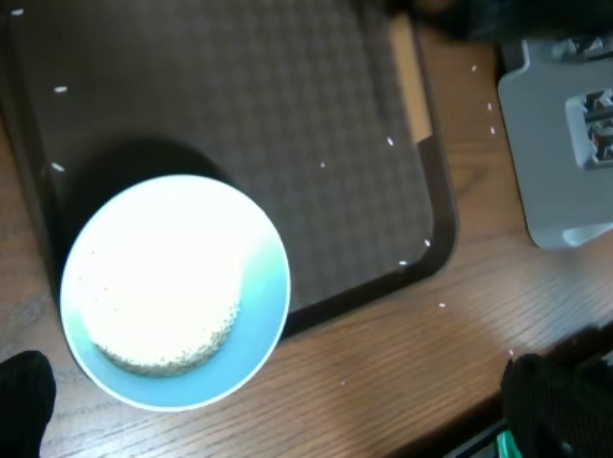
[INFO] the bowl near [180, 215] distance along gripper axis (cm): 17.0
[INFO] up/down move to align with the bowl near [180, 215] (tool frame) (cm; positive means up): -4.9
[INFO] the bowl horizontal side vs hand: left
